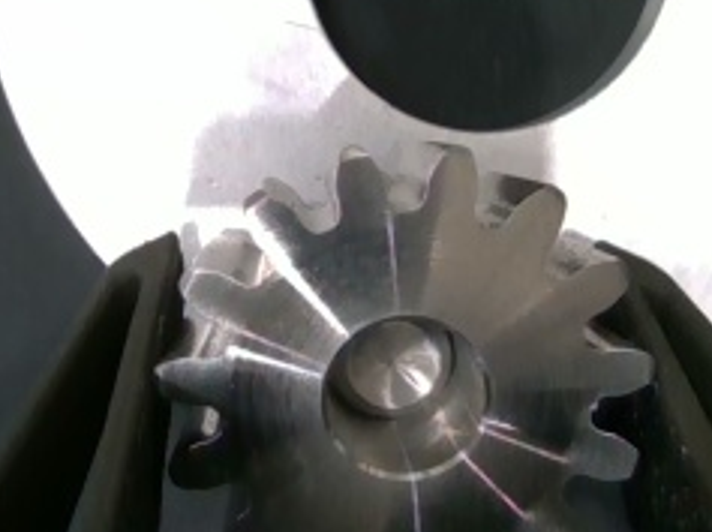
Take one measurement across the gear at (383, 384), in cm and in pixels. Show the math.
True size ~ 4.8 cm
Edge pixels: (167, 391), (650, 376)
Size in the image = sqrt((650 - 167)**2 + (391 - 376)**2) = 483 px
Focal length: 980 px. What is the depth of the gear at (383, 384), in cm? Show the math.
Depth = focal length * true size / size in the image = 980 * 4.8 / 483 = 9.7 cm
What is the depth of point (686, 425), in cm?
9.1
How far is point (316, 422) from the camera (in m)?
0.097
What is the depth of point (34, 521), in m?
0.085
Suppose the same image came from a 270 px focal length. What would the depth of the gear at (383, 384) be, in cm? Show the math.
Depth = focal length * true size / size in the image = 270 * 4.8 / 483 = 2.7 cm
